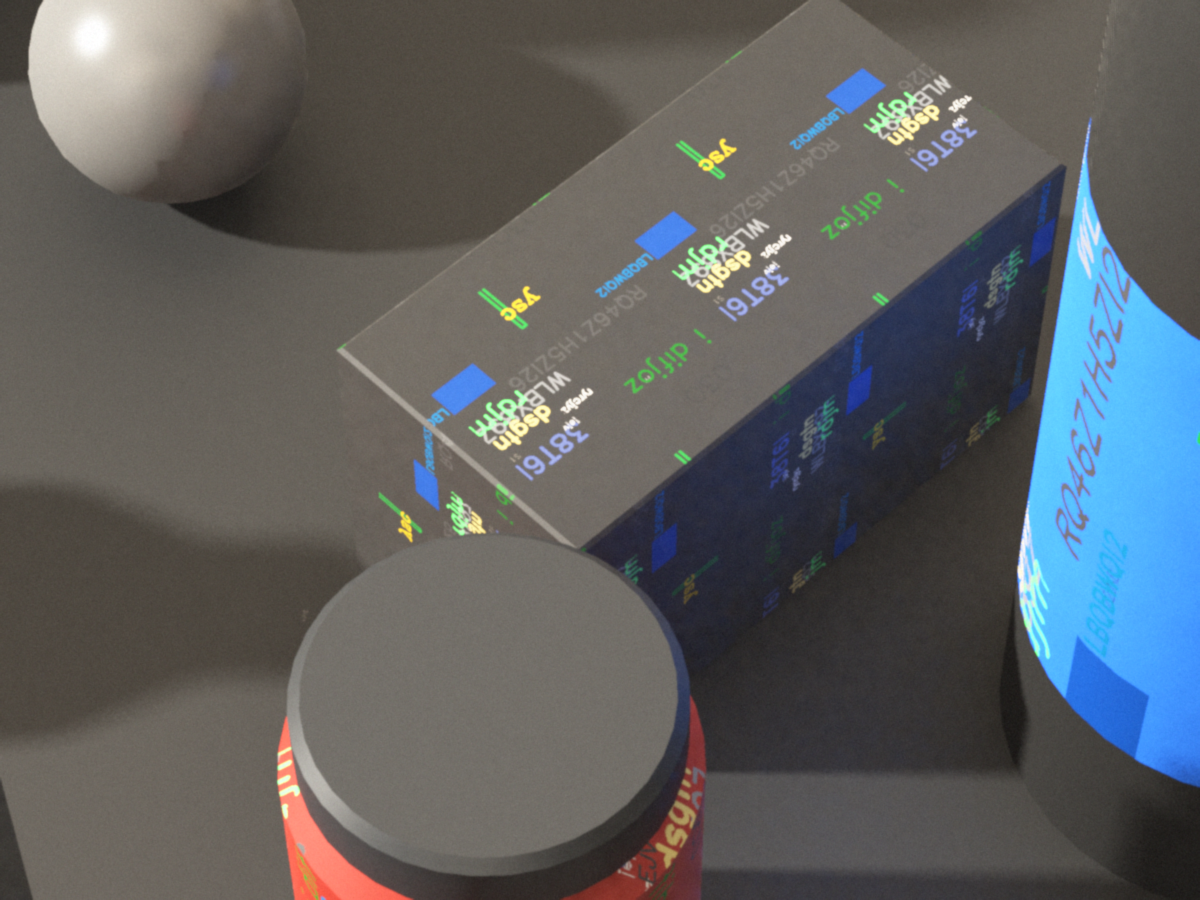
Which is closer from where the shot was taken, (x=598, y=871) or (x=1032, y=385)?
(x=598, y=871)

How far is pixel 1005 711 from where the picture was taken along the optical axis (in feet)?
2.215

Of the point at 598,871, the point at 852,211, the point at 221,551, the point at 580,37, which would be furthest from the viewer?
the point at 580,37

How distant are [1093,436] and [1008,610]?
120 millimetres

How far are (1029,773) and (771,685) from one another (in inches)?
2.06

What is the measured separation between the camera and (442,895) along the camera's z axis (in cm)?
54.1

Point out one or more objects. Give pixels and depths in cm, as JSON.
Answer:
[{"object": "box", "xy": [721, 332], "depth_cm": 64.4}]

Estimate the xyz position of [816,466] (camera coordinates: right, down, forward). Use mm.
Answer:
(40, 3, 668)

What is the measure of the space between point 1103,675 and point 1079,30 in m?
0.210

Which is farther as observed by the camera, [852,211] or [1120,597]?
[852,211]

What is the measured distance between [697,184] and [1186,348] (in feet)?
0.477

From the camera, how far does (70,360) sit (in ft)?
2.400

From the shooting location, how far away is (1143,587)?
1.942 ft

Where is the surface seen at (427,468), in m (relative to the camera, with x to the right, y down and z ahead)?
(-0.031, 0.003, 0.644)

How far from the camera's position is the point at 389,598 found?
0.561m

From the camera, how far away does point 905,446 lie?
69.3cm

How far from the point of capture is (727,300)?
0.648m

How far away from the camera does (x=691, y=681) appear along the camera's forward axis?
2.251 ft
